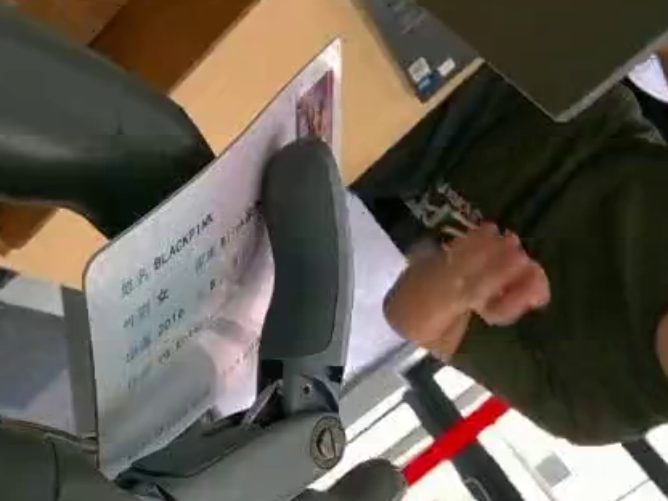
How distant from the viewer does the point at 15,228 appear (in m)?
0.336

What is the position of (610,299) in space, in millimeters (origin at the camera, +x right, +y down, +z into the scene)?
(319, 58, 833)

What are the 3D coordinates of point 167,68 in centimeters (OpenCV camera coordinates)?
(-7.8, -8.4, 32.3)

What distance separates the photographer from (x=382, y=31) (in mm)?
578

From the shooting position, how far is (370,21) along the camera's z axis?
0.569 m

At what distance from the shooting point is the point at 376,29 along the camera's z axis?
57.5 centimetres

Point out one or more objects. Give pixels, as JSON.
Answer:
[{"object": "card", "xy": [212, 307]}]

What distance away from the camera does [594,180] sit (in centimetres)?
85.4

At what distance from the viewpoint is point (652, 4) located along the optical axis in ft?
1.002

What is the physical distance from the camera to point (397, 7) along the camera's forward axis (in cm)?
56.6

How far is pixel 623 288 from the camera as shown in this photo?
0.825m
